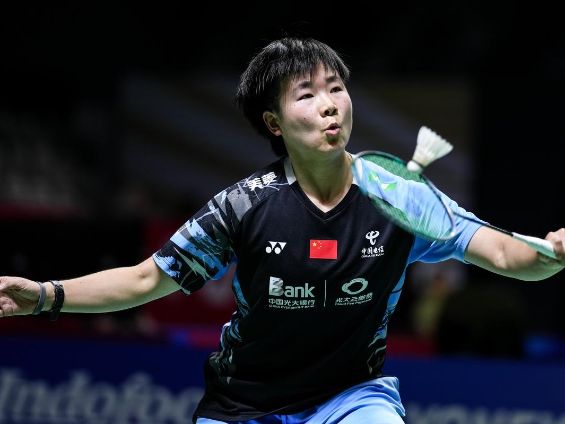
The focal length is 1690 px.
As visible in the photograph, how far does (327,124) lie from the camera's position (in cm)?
502

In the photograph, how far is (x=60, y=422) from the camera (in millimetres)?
9751

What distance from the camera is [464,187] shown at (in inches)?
763

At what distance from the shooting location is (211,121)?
67.8ft

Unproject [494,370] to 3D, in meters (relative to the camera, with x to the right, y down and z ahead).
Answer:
(1.17, 0.87, 9.27)

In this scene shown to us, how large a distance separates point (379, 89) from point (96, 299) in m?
14.8

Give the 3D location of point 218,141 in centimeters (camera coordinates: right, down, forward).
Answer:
(-78, -86, 2059)

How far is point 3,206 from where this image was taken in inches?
575

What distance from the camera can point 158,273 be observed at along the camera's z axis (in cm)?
532

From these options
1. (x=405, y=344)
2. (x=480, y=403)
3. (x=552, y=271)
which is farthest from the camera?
(x=405, y=344)

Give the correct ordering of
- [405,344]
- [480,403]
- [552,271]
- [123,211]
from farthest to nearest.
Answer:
[123,211]
[405,344]
[480,403]
[552,271]

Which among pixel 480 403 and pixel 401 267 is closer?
pixel 401 267

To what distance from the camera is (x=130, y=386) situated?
9.77 m

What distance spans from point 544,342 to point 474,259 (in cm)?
1002

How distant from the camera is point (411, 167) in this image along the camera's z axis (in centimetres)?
478

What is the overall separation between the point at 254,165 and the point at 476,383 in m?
11.0

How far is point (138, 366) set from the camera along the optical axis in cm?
981

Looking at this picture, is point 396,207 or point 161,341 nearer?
point 396,207

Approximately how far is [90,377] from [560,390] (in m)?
2.72

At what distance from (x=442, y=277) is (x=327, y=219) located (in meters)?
11.5

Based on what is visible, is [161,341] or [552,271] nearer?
[552,271]

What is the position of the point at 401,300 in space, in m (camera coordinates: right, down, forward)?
(1.14, 0.84, 16.06)

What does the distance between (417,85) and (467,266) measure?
3691mm
